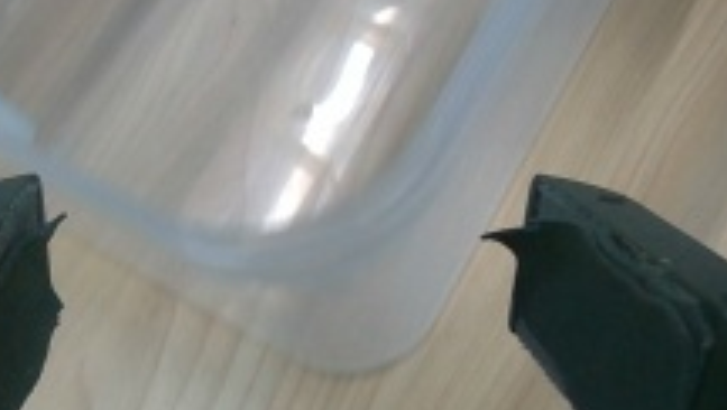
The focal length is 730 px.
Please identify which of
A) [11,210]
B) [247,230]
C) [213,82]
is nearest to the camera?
[11,210]

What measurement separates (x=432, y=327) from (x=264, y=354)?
0.160 feet

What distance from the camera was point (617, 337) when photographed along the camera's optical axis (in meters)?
0.09

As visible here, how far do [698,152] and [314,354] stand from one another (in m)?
0.12

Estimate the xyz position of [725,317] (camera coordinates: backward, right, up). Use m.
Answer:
(-0.075, 0.033, -0.011)

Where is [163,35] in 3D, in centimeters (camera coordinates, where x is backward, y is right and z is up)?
(-27.1, -7.6, 6.4)

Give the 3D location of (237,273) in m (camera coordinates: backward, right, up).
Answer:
(-0.224, -0.040, -0.022)

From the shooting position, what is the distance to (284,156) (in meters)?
0.24

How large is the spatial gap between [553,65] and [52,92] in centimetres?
17.8

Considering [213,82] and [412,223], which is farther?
[213,82]

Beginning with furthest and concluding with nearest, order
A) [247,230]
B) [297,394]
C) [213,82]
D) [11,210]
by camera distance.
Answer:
[213,82], [247,230], [297,394], [11,210]

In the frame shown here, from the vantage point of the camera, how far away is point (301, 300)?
21.8 cm

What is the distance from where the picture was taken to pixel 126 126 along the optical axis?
25.5 centimetres

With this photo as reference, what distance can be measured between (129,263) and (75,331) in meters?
0.03

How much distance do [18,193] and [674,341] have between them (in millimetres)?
78

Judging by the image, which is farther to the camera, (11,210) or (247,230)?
(247,230)

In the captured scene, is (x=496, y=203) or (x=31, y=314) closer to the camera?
(x=31, y=314)

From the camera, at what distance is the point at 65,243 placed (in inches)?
9.32

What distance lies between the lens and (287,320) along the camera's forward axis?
21.5cm

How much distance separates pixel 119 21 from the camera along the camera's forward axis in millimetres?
277

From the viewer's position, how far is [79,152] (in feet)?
0.83

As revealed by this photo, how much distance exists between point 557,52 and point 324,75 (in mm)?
74

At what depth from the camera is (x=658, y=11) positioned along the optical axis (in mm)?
249
